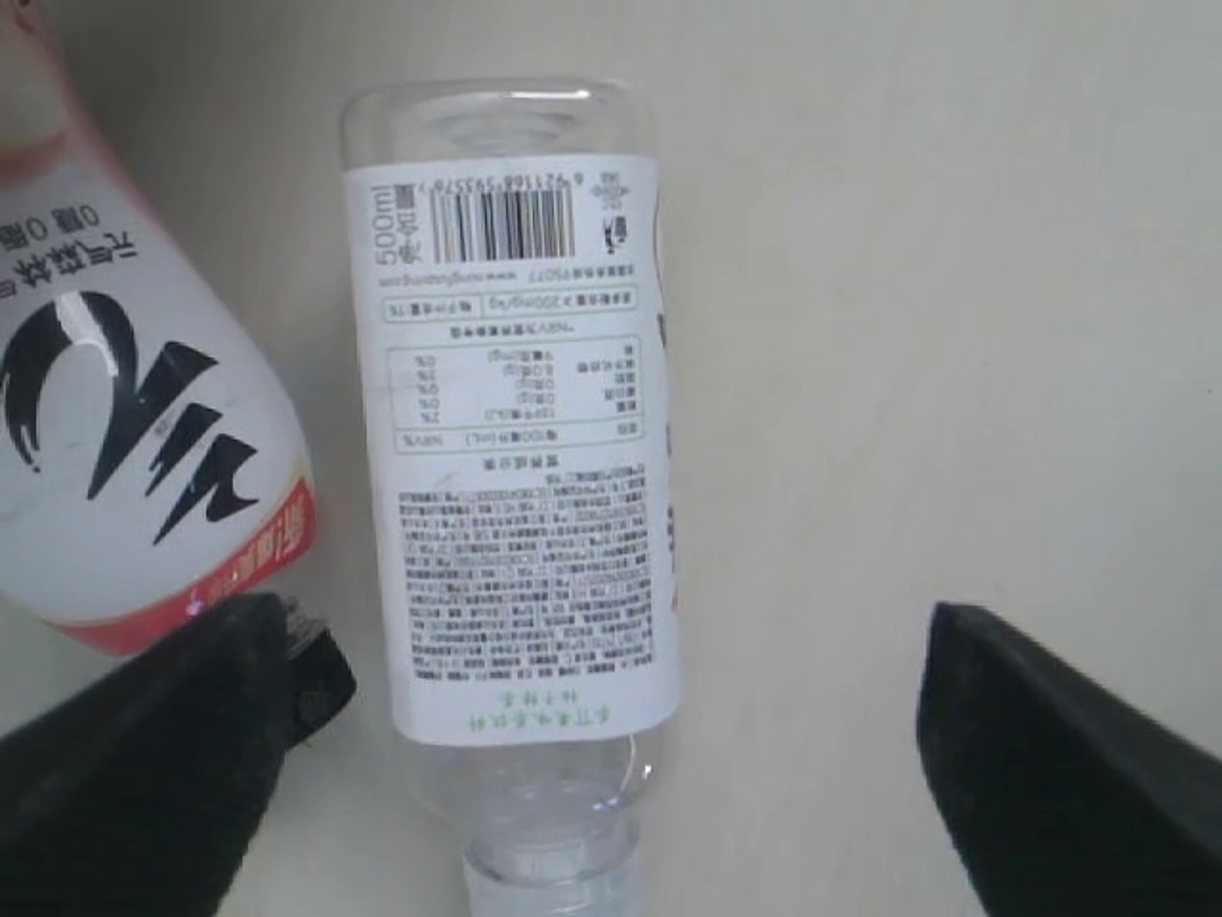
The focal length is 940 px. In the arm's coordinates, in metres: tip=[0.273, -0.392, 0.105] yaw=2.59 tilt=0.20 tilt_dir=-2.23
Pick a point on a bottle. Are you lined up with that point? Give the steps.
Bottle: at (516, 438)
Going straight down, the gripper lands at: (610, 537)
Offset right in the picture ~ -0.017 m
Offset up in the picture ~ 0.019 m
Picture right, in the arm's axes = (cos(yaw), sin(yaw)) = (cos(2.59), sin(2.59)) = (-0.852, 0.524)
Picture up, in the arm's axes = (-sin(yaw), cos(yaw)) = (-0.524, -0.852)
Move = offset right * picture right + offset up * picture up = -0.017 * (-0.852, 0.524) + 0.019 * (-0.524, -0.852) = (0.005, -0.025) m
Target = tip + move = (0.273, -0.392) + (0.005, -0.025) = (0.278, -0.417) m
Length of the move = sqrt(0.005**2 + (-0.025)**2) = 0.025 m
Lined up (within 0.02 m)? 0.025 >= 0.02, so no
